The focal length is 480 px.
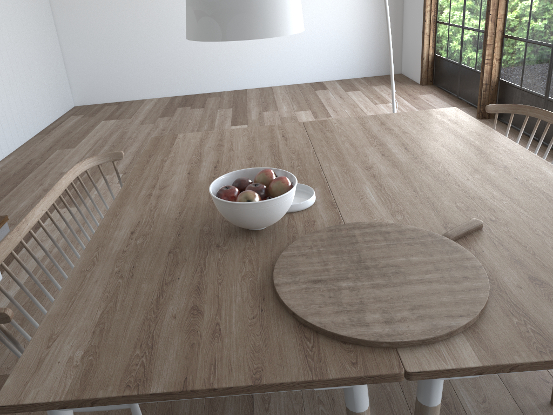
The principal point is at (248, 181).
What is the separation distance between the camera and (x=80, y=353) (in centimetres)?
121

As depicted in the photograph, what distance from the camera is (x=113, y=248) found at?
5.57 ft

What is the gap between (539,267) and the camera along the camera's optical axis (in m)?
1.35

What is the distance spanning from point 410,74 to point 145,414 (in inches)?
253

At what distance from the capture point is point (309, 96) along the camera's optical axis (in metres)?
6.74

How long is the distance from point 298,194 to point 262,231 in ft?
1.05

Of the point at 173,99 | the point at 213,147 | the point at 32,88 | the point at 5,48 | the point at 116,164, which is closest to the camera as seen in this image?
the point at 213,147

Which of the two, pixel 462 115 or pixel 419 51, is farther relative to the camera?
pixel 419 51

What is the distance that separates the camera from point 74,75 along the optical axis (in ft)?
24.6

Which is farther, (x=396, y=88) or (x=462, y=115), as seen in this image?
(x=396, y=88)

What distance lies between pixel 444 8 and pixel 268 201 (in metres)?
5.57

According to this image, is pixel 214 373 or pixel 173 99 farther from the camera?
pixel 173 99

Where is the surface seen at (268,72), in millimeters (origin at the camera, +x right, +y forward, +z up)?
(305, 7517, 1728)

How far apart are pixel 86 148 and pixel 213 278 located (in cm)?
443

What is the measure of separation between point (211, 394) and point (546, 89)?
13.7ft

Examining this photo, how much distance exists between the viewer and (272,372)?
3.58 ft

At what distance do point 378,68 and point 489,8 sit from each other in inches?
115

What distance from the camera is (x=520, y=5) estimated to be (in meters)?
4.35

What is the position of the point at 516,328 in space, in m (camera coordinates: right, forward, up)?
(0.64, 1.14, -0.35)

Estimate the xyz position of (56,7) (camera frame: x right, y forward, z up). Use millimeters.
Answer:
(-2872, 7118, 2595)

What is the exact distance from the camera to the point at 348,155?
2318 mm

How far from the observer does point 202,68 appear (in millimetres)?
7484

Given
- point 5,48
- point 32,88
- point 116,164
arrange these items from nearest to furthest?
point 116,164 → point 5,48 → point 32,88
